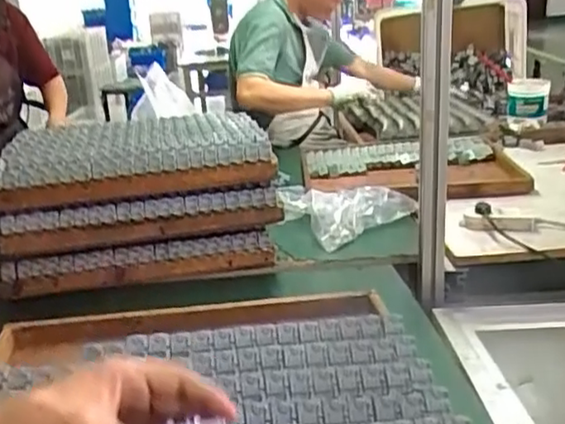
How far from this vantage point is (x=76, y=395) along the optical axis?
15.00 inches

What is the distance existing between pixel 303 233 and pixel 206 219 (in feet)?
0.80

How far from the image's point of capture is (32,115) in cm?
213.3

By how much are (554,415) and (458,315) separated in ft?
0.85

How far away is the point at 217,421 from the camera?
39.9cm

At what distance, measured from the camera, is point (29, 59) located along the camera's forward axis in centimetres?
209.5

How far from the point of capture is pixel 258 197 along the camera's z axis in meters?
1.16

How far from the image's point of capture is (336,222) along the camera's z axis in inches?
51.61

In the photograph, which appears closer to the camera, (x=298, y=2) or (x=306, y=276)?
(x=306, y=276)

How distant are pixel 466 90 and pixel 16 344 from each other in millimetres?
2069

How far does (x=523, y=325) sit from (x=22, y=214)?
870 millimetres

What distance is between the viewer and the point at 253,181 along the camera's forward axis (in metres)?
1.15

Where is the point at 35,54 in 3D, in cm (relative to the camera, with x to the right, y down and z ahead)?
(-80.4, -51.3, 208.9)

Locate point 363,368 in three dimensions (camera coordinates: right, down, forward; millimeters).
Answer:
(81, 157, 652)

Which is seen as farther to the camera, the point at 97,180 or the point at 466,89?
the point at 466,89

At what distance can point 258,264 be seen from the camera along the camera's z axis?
118.6cm

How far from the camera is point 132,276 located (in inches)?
45.47

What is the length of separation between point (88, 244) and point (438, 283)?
664 millimetres

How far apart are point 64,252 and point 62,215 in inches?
2.92

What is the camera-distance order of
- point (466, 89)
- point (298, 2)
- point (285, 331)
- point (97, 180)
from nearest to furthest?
1. point (285, 331)
2. point (97, 180)
3. point (298, 2)
4. point (466, 89)

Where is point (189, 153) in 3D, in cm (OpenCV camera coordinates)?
(-16.1, -10.0, 111.3)

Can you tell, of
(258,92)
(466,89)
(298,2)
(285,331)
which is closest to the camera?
(285,331)

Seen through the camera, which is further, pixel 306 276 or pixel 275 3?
pixel 275 3
